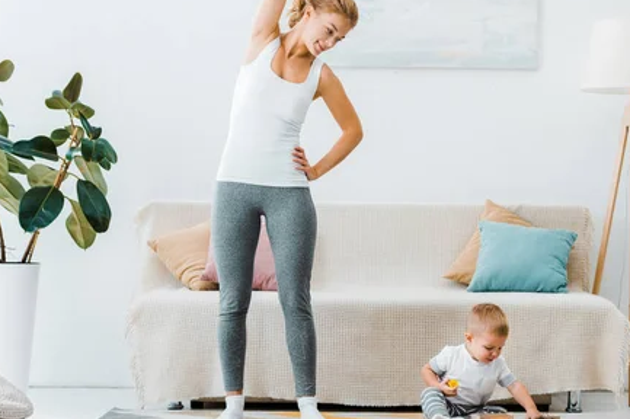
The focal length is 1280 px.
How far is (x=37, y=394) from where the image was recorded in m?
5.03

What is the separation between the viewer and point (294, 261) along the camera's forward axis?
389 centimetres

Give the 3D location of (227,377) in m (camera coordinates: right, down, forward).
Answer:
(-0.27, 0.52, 4.00)

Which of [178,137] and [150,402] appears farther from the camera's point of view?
[178,137]

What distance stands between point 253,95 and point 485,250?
4.66ft

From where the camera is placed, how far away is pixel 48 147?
15.5 feet

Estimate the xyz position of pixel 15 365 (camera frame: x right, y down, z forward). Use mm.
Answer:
(-1109, 579, 4766)

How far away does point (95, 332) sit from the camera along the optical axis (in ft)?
17.6

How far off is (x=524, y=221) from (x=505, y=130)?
19.0 inches

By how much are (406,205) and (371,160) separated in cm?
31

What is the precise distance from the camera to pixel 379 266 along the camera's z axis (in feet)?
16.9

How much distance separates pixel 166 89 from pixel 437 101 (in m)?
1.14

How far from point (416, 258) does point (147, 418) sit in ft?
4.69

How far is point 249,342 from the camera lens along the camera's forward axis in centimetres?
449

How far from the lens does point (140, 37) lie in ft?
17.7

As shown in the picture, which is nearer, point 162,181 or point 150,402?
point 150,402

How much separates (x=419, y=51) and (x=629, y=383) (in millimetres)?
1605

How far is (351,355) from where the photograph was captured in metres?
4.50

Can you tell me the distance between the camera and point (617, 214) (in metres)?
5.35

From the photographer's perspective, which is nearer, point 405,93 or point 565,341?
point 565,341

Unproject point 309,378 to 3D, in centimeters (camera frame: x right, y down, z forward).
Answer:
(-2, 52, 395)
